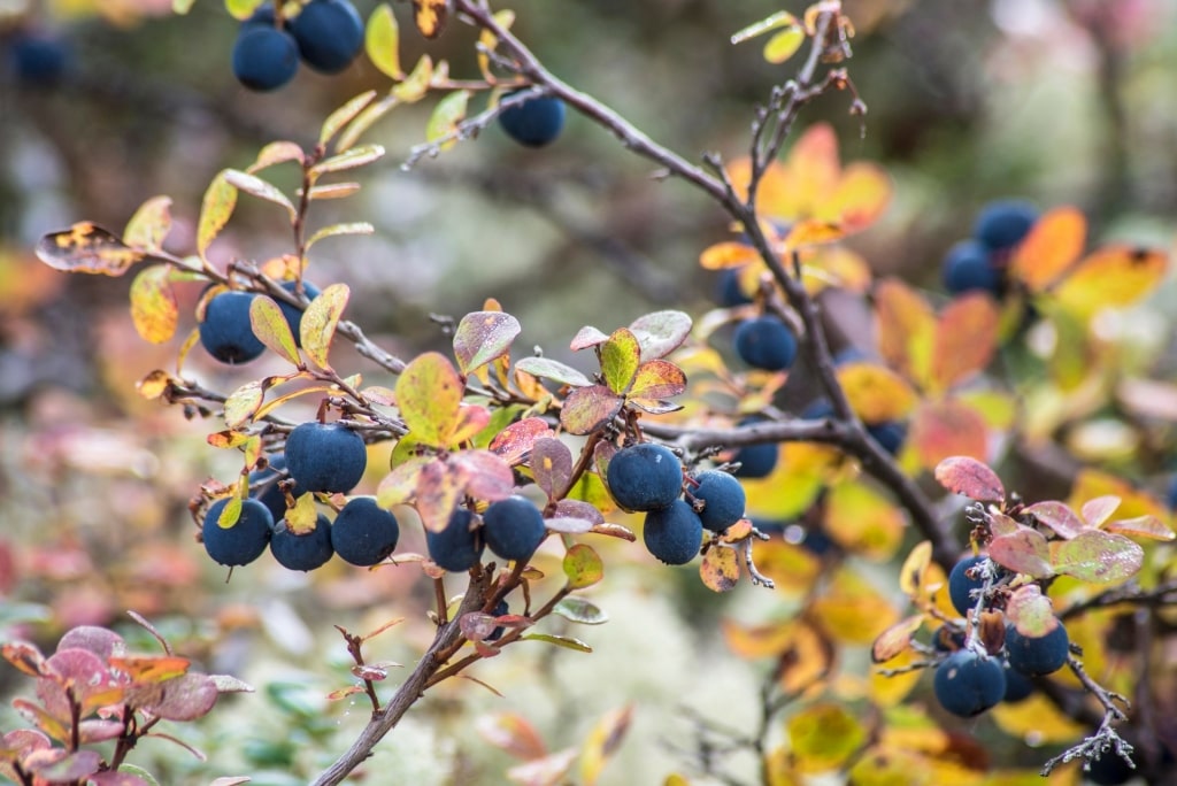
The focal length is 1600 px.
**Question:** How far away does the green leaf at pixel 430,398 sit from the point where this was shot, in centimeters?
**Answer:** Approximately 15.8 cm.

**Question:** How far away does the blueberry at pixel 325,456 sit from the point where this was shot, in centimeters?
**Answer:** Approximately 16.5 cm.

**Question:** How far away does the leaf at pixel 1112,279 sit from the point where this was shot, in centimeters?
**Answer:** Approximately 25.2 cm.

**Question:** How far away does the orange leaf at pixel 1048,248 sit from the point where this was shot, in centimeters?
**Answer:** Approximately 25.1 cm.

